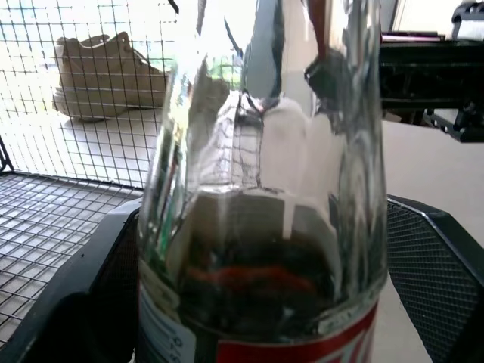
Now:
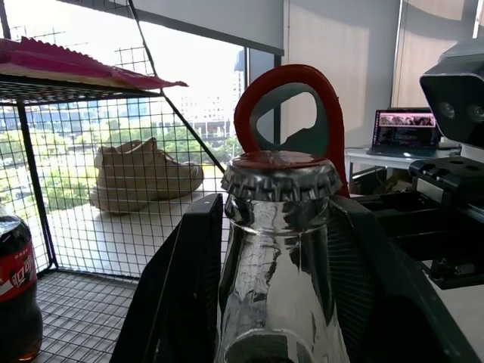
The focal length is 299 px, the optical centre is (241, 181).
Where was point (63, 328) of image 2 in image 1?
[16, 230]
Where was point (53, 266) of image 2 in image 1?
[7, 168]
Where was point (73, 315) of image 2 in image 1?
[29, 217]
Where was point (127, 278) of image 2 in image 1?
[93, 182]
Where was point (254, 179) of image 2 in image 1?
moved
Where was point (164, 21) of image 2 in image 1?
out of view
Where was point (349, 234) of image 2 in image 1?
on the gripper
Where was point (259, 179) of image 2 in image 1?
moved
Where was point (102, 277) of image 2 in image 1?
[64, 181]
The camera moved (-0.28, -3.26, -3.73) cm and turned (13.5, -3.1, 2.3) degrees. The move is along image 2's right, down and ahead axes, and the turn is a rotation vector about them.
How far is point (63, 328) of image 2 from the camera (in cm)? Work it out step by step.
Match in image 1: (16, 230)
Lens distortion: too large to triangulate
Estimated depth ≈ 25.8 cm
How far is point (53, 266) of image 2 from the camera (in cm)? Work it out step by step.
Match in image 1: (7, 168)
Lens distortion: small
Without the rotation = (7, 168) rotated by (-13.5, 3.1, -2.3) degrees = (29, 247)
Shift in x = 29 - 53 = -24 px
Pixels from centre = 29 - 241 = -212 px
Depth = (focal length · move right - pixels from centre · move ahead) / shift = (299 · (-0.28) - (-212) · (-3.73)) / (-24) = (-83.72 - 790.76) / (-24) = -874.48 / (-24) = 36.4 cm
